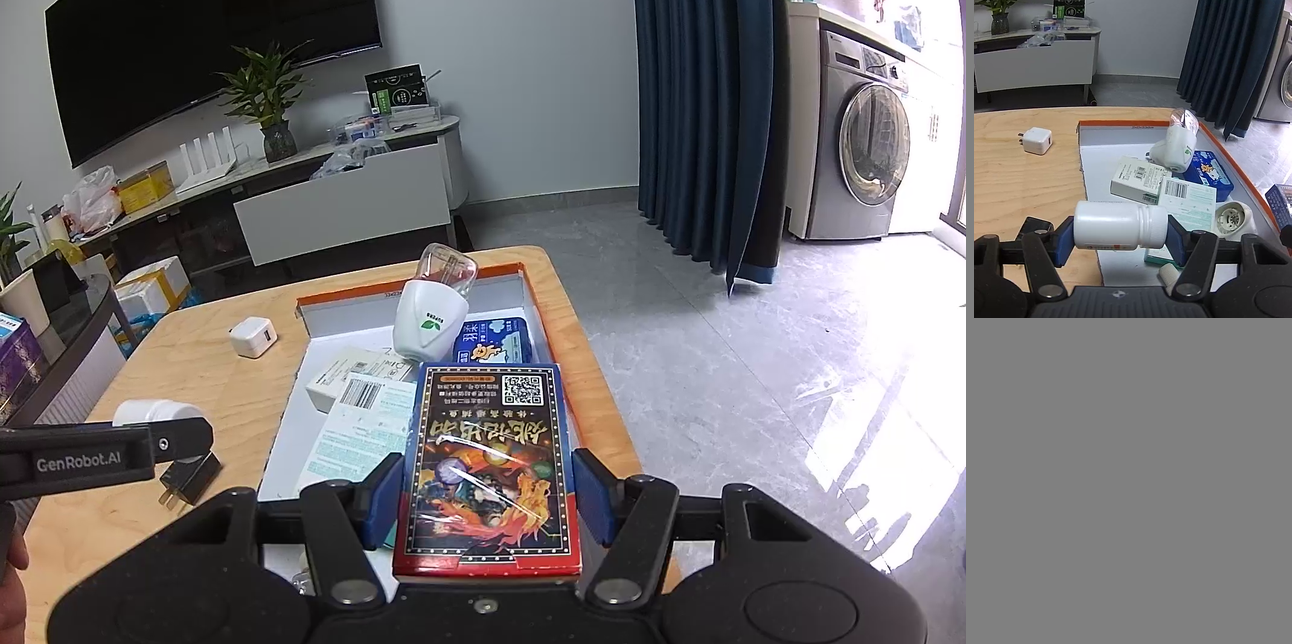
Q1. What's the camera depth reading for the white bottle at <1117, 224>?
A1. That's 0.130 metres.

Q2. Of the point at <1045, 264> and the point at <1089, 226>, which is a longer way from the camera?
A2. The point at <1089, 226>.

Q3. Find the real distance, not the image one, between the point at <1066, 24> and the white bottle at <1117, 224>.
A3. That's roughly 1.367 metres.

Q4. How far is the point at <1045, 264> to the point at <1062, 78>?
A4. Looks like 1.162 metres.

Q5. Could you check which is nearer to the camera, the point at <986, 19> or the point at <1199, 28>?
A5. the point at <986, 19>

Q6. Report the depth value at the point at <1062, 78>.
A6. It's roughly 1.096 metres from the lens.

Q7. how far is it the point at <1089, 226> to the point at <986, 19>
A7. It comes to 1.573 metres.

